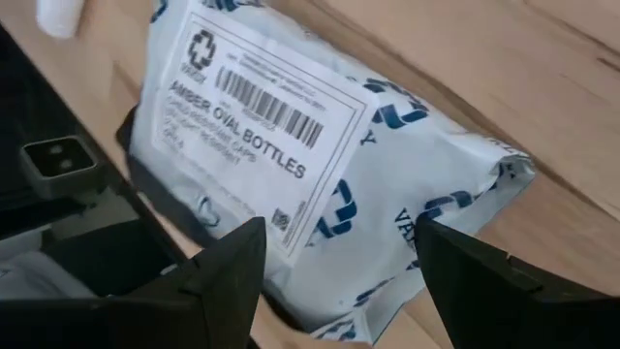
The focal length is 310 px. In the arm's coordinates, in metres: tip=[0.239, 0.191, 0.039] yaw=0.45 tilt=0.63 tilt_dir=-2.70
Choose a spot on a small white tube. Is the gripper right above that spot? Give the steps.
Small white tube: at (61, 20)
Spot straight below the gripper: (351, 223)
Gap right in the picture ~ -0.265 m
Gap up in the picture ~ 0.083 m
Picture right, in the arm's axes = (cos(yaw), sin(yaw)) = (cos(0.45), sin(0.45)) = (0.900, 0.435)
Picture up, in the arm's axes = (-sin(yaw), cos(yaw)) = (-0.435, 0.900)
Move = gap right * picture right + gap up * picture up = -0.265 * (0.900, 0.435) + 0.083 * (-0.435, 0.900) = (-0.275, -0.041) m
New position = tip + move = (0.239, 0.191) + (-0.275, -0.041) = (-0.036, 0.150) m
Distance to move = sqrt((-0.275)**2 + (-0.041)**2) = 0.278 m
Lined up (within 0.02 m)? 0.278 >= 0.02, so no
